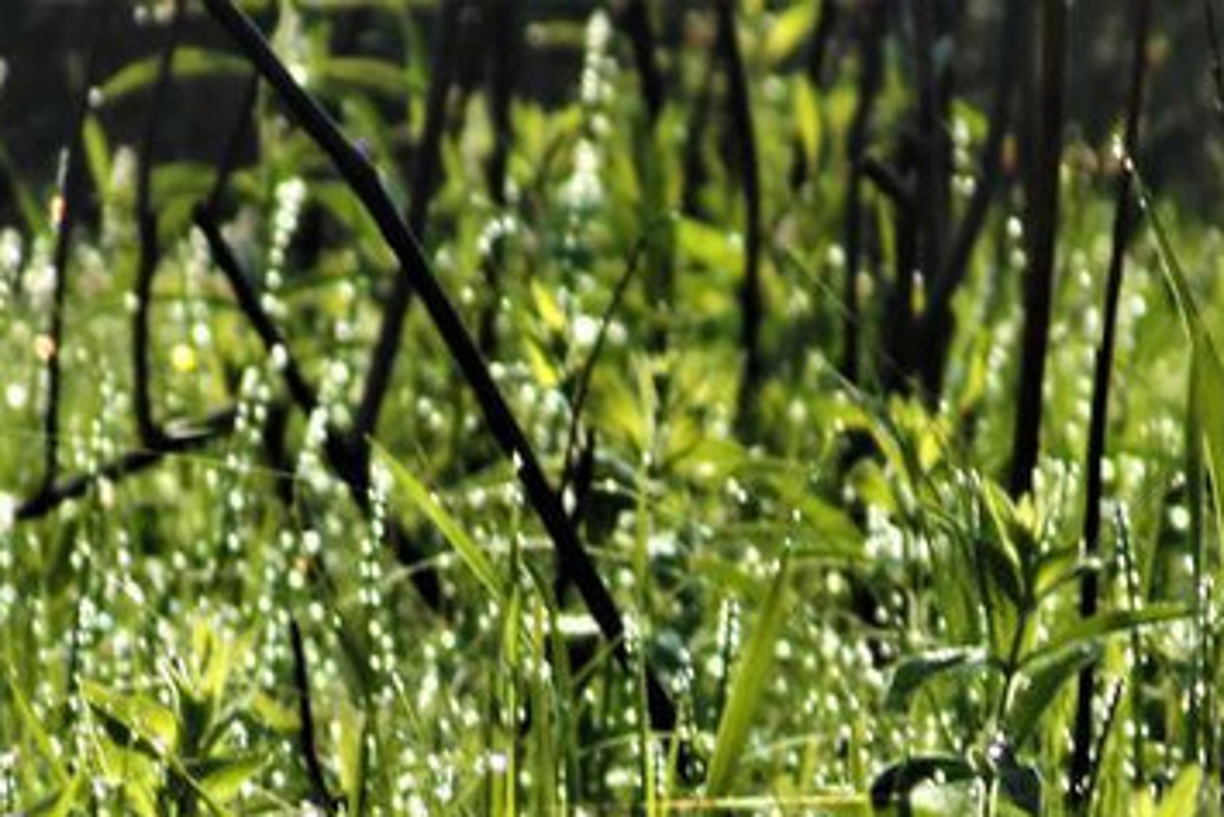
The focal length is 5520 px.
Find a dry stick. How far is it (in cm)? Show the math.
Position in the image: (315, 408)
Edges: (201, 215), (432, 611)
Apparent span = √((432 - 201)² + (611 - 215)²) = 458 px
True span ≈ 13.0 cm
Distance = focal length · true span / apparent span = 5520 · 13.0 / 458 = 156.7 cm
